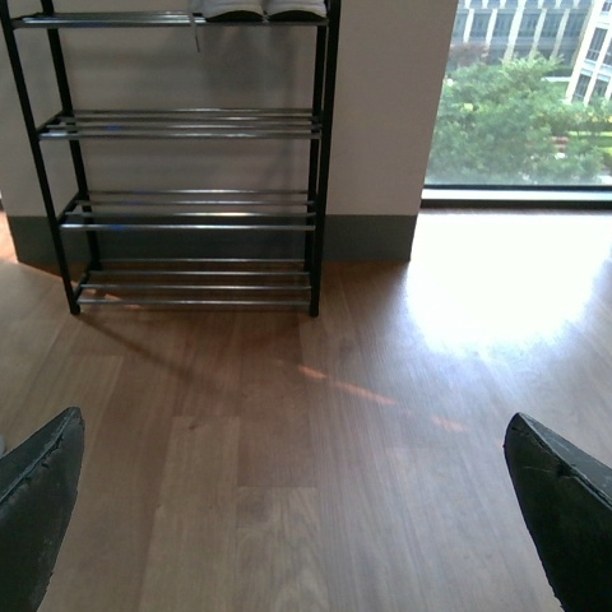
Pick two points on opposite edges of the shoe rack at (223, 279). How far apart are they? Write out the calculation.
Actual size: about 53.6 cm
Opposite edges: (33, 158), (329, 158)
Size in pixels = 329 - 33 = 296 px
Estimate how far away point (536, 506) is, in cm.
8.5
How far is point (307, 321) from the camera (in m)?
1.017
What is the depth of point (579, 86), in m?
1.392
